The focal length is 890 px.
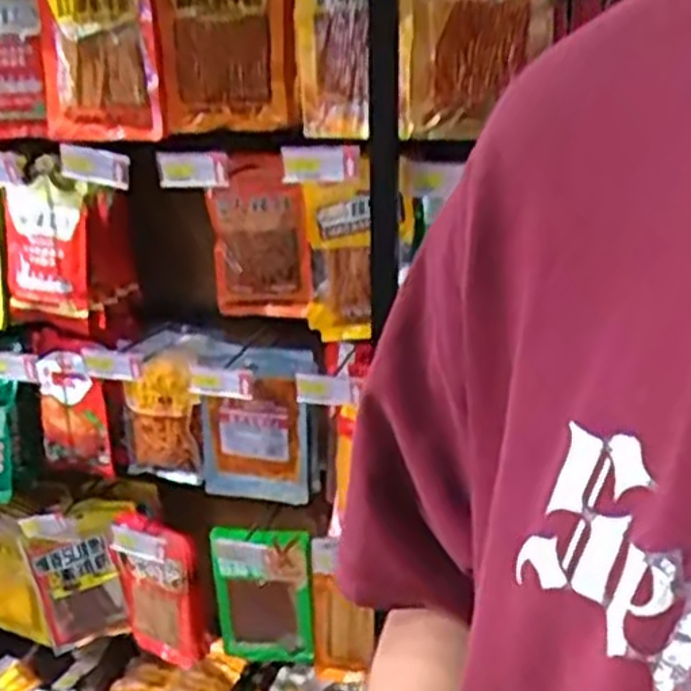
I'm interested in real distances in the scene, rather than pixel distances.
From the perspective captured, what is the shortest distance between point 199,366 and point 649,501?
1.089 meters

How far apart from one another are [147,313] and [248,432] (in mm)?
382

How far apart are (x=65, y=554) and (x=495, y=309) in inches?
53.70

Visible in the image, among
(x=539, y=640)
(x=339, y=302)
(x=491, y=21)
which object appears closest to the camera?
(x=539, y=640)

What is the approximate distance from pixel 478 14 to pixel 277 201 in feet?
1.431

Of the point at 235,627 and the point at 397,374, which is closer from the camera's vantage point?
the point at 397,374

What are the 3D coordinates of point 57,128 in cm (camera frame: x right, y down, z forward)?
(-39.6, -29.9, 121.2)

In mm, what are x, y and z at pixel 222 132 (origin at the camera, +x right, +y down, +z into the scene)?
(-171, -297, 1233)

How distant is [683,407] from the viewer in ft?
0.769

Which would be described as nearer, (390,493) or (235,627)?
(390,493)

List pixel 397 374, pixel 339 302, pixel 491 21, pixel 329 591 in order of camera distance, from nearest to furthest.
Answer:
1. pixel 397 374
2. pixel 491 21
3. pixel 339 302
4. pixel 329 591

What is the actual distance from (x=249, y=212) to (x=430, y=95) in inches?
14.53

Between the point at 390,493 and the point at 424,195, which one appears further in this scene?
the point at 424,195

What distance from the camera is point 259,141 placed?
4.020 feet

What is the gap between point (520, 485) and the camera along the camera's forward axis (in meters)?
0.289

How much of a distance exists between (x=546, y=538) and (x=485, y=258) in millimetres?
96

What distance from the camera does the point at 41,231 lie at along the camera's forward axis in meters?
1.354

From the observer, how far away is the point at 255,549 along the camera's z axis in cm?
138.3

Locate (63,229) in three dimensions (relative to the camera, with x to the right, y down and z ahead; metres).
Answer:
(-0.438, -0.179, 1.365)

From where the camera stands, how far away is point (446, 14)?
109.6 cm

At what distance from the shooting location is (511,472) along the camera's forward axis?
0.295 meters

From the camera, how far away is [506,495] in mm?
295

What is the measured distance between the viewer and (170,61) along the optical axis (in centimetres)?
122.5
